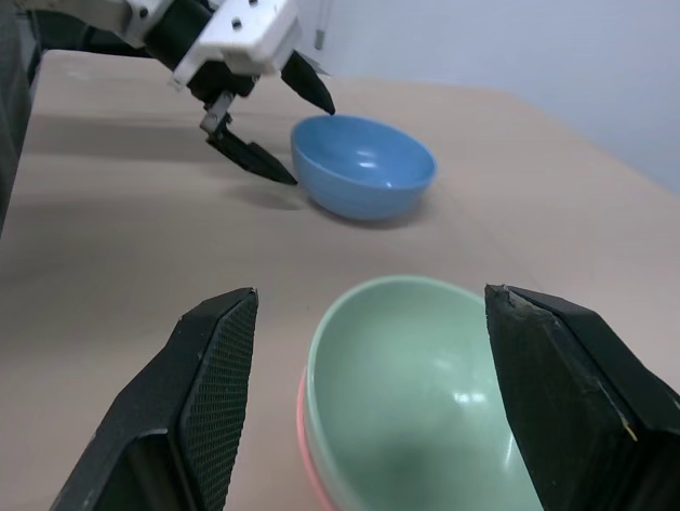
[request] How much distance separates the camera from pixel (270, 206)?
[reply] 35.0cm
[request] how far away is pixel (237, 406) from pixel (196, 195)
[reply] 28.5cm
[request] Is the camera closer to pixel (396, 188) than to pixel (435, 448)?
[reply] nope
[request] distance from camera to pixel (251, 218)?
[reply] 33.3cm
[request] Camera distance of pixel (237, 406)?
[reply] 8.2cm
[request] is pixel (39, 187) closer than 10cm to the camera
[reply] nope
